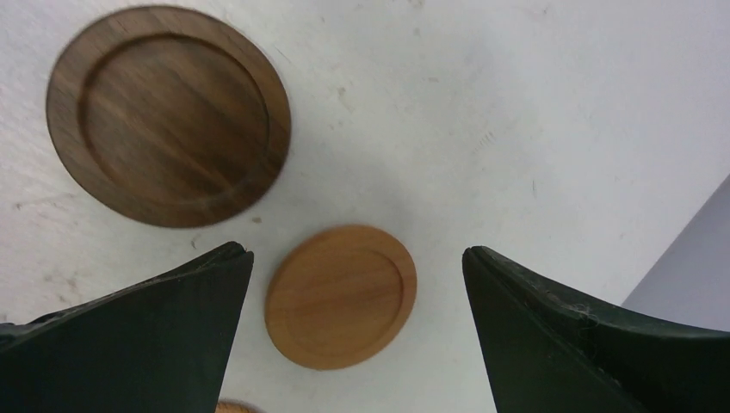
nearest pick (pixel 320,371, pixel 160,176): pixel 160,176
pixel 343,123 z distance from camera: 7 in
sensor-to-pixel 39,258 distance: 6 in
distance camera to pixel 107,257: 6 in
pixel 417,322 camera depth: 10 in
